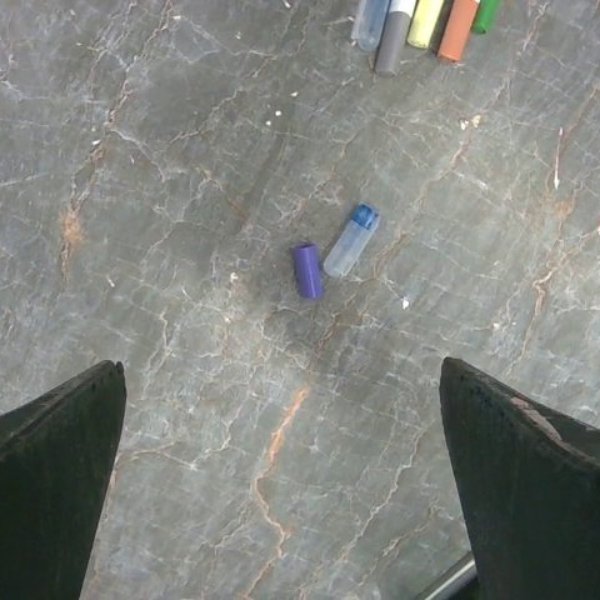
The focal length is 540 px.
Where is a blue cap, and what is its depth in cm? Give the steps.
Position in the image: (306, 255)
Edges: (303, 244), (313, 297)
Size in pixels = √((313 - 303)² + (297 - 244)²) = 54 px
Real size ≈ 3.1 cm
Depth = focal length × real size / size in pixels = 540 × 3.1 / 54 = 31.0 cm
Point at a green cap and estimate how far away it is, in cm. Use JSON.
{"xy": [483, 25], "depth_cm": 28.3}
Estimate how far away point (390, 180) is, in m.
0.308
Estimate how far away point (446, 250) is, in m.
0.318
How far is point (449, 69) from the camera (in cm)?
29.5
